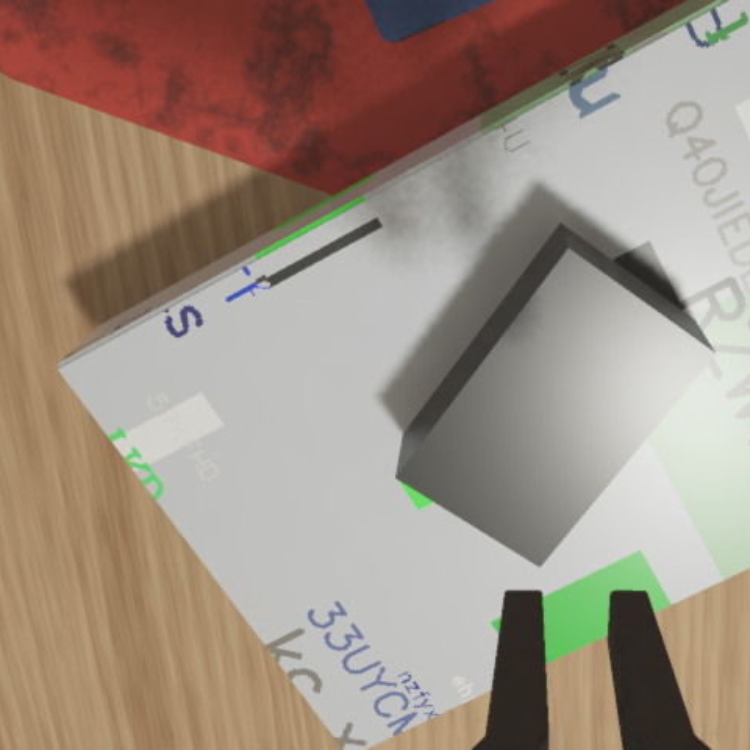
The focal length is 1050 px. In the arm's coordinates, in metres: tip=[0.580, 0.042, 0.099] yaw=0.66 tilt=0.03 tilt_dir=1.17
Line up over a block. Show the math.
Block: pixel (552, 397)
Spot straight below the gripper: (548, 434)
Error right in the picture: about 0.000 m
Error up in the picture: about 0.009 m
Picture right, in the arm's axes = (cos(yaw), sin(yaw)) = (cos(0.66), sin(0.66)) = (0.790, 0.613)
Picture up, in the arm's axes = (-sin(yaw), cos(yaw)) = (-0.613, 0.790)
Move = error right * picture right + error up * picture up = 0.000 * (0.790, 0.613) + 0.009 * (-0.613, 0.790) = (-0.006, 0.007) m
Goal = tip + move = (0.580, 0.042) + (-0.006, 0.007) = (0.574, 0.049) m
Distance to move = sqrt((-0.006)^2 + 0.007^2) = 0.009 m
Lined up before moving (within 0.02 m)? 0.009 < 0.02, so yes
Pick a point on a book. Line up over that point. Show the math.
Book: pixel (416, 264)
Spot straight below the gripper: (548, 434)
Error right in the picture: about -0.027 m
Error up in the picture: about 0.029 m
Picture right, in the arm's axes = (cos(yaw), sin(yaw)) = (cos(0.66), sin(0.66)) = (0.790, 0.613)
Picture up, in the arm's axes = (-sin(yaw), cos(yaw)) = (-0.613, 0.790)
Move = error right * picture right + error up * picture up = -0.027 * (0.790, 0.613) + 0.029 * (-0.613, 0.790) = (-0.039, 0.006) m
Goal = tip + move = (0.580, 0.042) + (-0.039, 0.006) = (0.541, 0.048) m
Distance to move = sqrt((-0.039)^2 + 0.006^2) = 0.039 m
Lined up before moving (within 0.02 m)? 0.039 >= 0.02, so no
